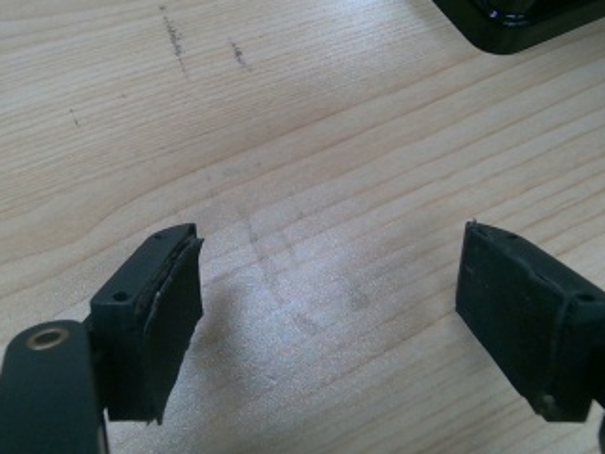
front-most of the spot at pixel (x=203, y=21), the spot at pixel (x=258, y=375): spot at pixel (x=258, y=375)
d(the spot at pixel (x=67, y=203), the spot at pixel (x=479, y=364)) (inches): 5.2
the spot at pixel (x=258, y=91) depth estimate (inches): 5.8
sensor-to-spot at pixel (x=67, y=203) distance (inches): 5.1
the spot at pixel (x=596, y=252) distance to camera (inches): 4.9
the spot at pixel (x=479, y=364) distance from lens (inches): 4.4
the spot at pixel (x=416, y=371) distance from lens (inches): 4.3
